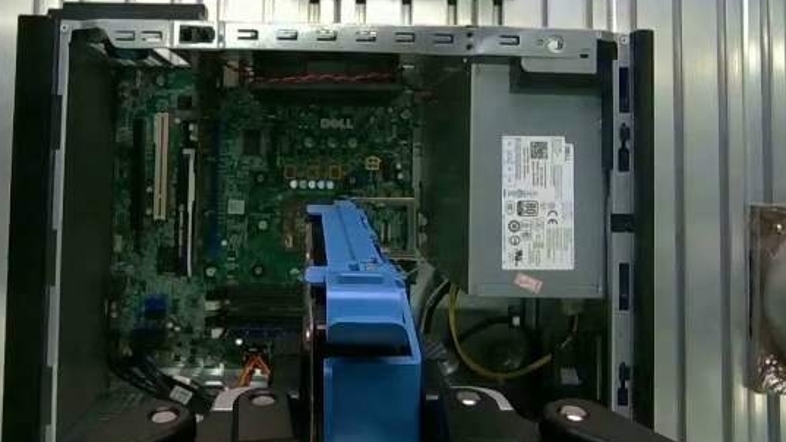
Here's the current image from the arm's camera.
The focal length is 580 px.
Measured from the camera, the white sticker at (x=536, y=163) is 33.9 cm away.
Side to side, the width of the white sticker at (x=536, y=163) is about 4.1 cm.
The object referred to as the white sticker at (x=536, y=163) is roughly 7.7 cm long.
